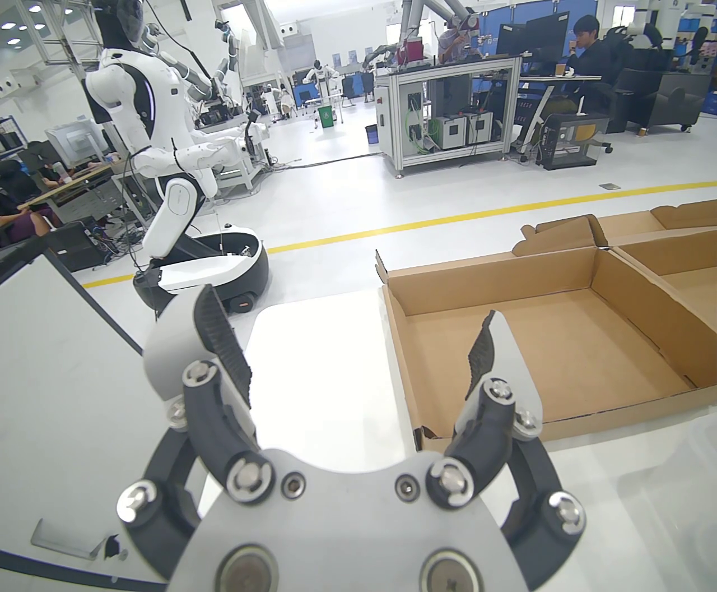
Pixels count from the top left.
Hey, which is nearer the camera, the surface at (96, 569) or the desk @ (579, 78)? surface at (96, 569)
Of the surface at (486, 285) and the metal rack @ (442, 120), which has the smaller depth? surface at (486, 285)
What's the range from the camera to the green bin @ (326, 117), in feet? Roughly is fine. 20
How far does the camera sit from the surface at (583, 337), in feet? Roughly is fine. 1
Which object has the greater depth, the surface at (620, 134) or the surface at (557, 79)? surface at (620, 134)
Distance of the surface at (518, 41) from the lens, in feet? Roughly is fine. 8
